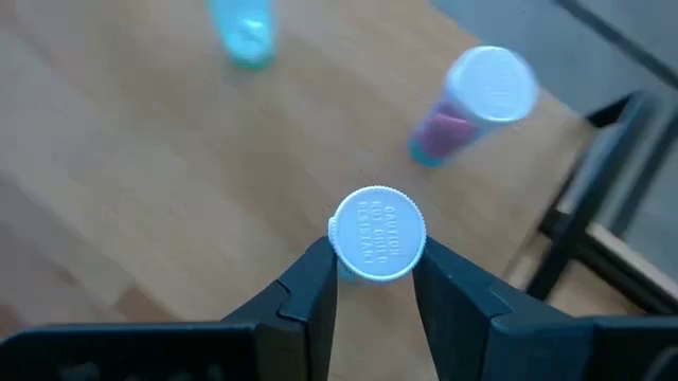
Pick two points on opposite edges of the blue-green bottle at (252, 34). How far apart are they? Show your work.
Physical size ~ 2.3 cm
Opposite edges: (219, 34), (272, 34)
Apparent size = 272 - 219 = 53 px
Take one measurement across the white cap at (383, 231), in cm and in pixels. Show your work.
Physical size ~ 2.7 cm
Opposite edges: (335, 250), (422, 216)
Apparent size = sqrt((422 - 335)**2 + (250 - 216)**2) = 93 px
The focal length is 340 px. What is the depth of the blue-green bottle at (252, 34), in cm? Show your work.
Distance = focal length * physical size / apparent size = 340 * 2.3 / 53 = 14.8 cm
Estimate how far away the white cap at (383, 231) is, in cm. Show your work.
Distance = focal length * physical size / apparent size = 340 * 2.7 / 93 = 9.9 cm
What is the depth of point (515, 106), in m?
0.11
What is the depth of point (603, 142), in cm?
16.9
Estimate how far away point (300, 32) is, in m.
0.18
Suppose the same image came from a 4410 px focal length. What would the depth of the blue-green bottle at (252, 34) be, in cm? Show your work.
Distance = focal length * physical size / apparent size = 4410 * 2.3 / 53 = 191.4 cm
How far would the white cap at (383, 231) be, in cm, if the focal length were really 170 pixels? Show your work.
Distance = focal length * physical size / apparent size = 170 * 2.7 / 93 = 4.9 cm
